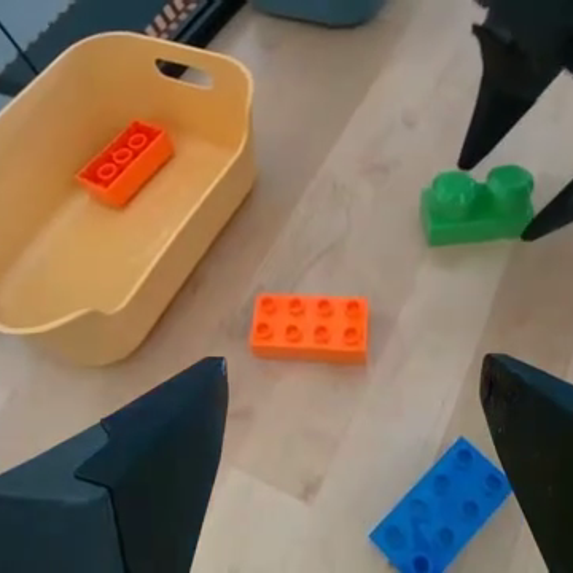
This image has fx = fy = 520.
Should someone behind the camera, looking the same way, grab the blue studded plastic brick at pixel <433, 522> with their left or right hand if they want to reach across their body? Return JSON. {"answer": "left"}
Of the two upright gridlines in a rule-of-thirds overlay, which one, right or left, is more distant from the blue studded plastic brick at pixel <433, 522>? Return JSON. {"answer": "left"}
